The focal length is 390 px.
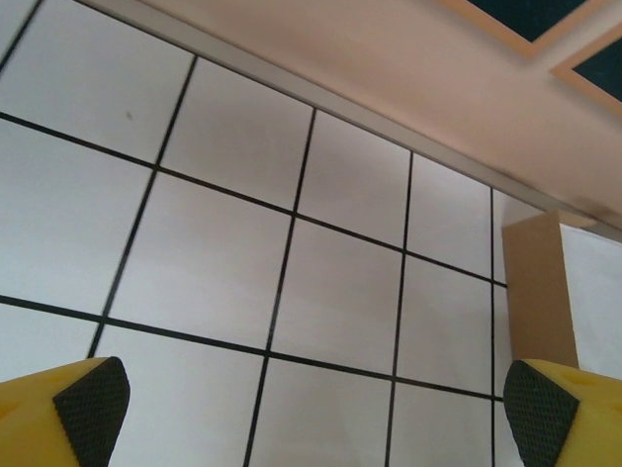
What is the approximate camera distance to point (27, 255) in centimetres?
21.2

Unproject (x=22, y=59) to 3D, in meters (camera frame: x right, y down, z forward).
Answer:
(-0.178, -0.107, 0.239)

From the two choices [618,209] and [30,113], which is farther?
[618,209]

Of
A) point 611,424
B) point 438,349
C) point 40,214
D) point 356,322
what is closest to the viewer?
point 611,424

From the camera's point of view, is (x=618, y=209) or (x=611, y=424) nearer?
(x=611, y=424)

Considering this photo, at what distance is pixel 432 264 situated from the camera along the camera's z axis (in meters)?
0.332

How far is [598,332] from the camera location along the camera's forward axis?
342 mm

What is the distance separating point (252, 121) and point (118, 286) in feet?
0.497

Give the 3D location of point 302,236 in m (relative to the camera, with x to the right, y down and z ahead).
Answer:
(-0.007, 0.003, 0.287)

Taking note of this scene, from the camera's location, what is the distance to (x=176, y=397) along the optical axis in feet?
0.735

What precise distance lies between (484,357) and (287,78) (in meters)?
0.285

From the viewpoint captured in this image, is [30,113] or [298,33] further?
[298,33]

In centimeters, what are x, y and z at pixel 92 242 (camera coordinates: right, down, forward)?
(-12.8, 0.5, 22.8)

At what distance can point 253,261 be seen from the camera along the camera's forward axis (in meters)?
0.266

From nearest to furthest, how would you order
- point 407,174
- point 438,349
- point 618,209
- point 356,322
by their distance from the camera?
point 356,322, point 438,349, point 407,174, point 618,209

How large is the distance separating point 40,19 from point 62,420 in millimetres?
280

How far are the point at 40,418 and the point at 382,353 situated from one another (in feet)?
0.819

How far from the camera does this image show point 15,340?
200mm

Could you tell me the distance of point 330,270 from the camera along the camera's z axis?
0.949ft

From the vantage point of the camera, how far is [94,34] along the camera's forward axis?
263mm

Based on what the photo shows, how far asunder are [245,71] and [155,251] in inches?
6.31

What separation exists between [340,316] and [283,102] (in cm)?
17.3

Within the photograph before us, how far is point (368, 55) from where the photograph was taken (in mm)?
315
